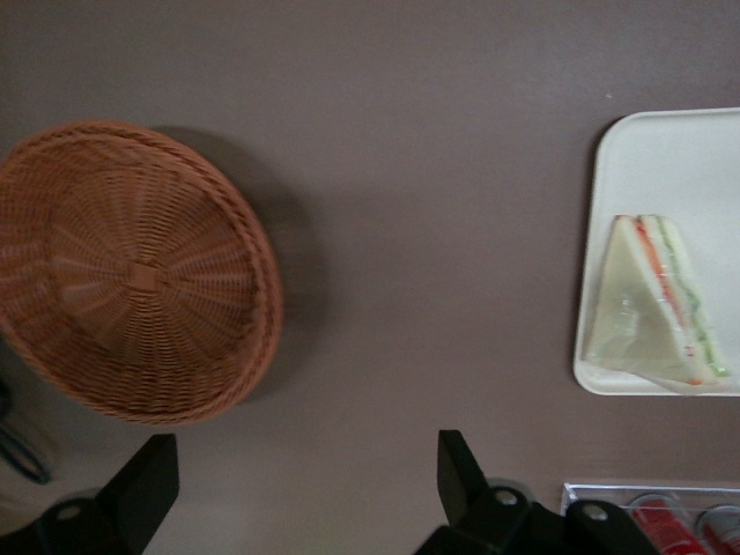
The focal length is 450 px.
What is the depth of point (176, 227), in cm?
42.5
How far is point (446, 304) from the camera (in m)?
0.441
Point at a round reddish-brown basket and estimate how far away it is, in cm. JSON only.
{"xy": [127, 273], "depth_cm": 44.7}
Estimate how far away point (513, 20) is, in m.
0.359
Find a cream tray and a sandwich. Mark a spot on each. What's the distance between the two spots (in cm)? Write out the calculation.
Cream tray: at (671, 162), depth ≈ 37.9 cm
Sandwich: at (659, 308), depth ≈ 41.5 cm
Difference in the image plane ≈ 12.7 cm
Depth difference = 41.5 - 37.9 = 3.6 cm
Total distance = √(difference in the image plane² + depth difference²) = √(12.7² + 3.6²) = 13.2 cm
